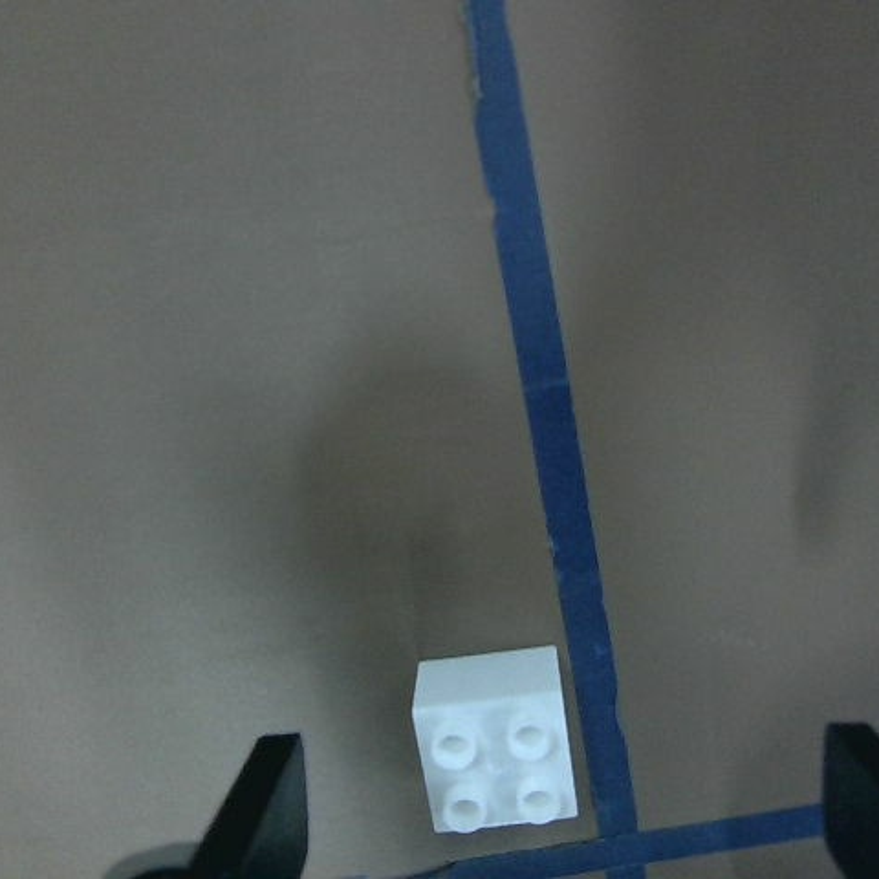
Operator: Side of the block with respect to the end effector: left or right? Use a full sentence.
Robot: Relative to the end effector, the block falls on the left.
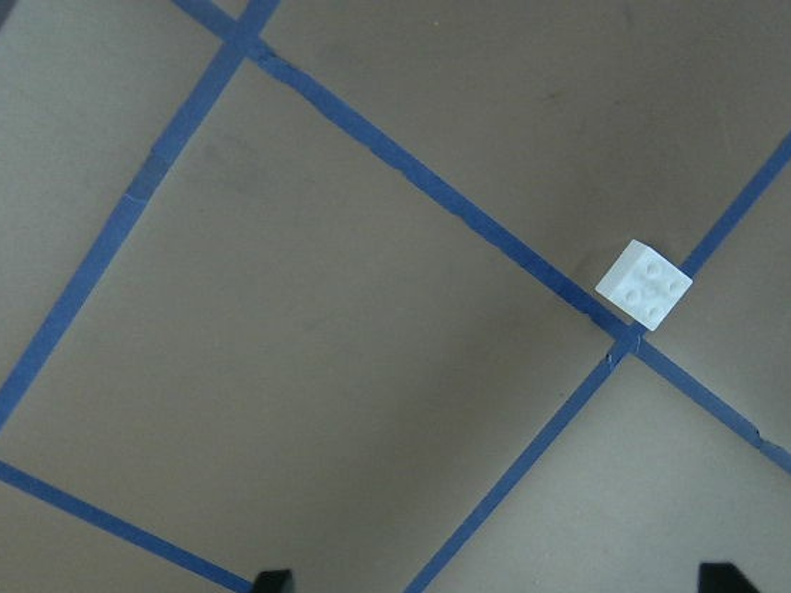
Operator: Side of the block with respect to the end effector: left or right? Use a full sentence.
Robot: Relative to the end effector, the block falls on the right.
